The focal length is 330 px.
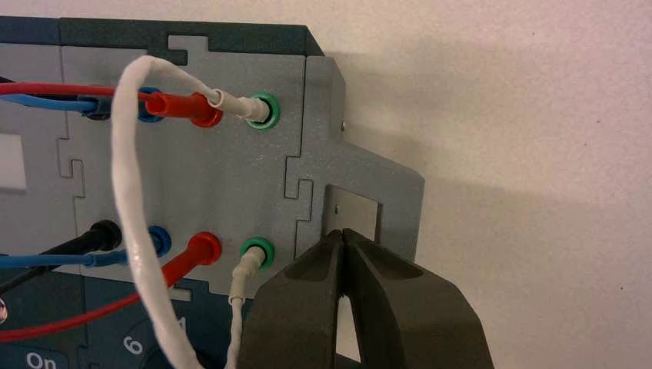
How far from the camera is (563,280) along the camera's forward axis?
8.10 inches

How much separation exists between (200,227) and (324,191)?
2.18 inches

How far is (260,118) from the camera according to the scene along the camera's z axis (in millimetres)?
117

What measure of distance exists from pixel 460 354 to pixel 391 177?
6.8 centimetres

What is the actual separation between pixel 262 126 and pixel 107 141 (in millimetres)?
68

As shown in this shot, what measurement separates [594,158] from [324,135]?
0.17 m

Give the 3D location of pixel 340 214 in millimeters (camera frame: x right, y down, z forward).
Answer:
(10, 20, 207)

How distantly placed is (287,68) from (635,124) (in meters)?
0.20

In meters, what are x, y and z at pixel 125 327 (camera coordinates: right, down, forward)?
(-0.093, 0.068, 0.152)

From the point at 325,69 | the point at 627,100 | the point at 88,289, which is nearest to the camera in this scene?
the point at 325,69

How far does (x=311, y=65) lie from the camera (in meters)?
0.12

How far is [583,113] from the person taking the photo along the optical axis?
18.7cm

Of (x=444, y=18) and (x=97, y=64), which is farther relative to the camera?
(x=444, y=18)

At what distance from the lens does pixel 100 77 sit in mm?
130

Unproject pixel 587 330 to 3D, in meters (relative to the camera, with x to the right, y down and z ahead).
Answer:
(0.170, 0.096, 0.210)

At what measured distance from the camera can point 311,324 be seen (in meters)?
0.07

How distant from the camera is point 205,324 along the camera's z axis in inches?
5.76

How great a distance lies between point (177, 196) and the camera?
136 mm

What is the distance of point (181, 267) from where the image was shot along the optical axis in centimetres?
11.7

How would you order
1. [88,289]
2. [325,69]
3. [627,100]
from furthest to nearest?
[627,100], [88,289], [325,69]

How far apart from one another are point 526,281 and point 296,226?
0.548ft

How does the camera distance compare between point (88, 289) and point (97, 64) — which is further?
point (88, 289)
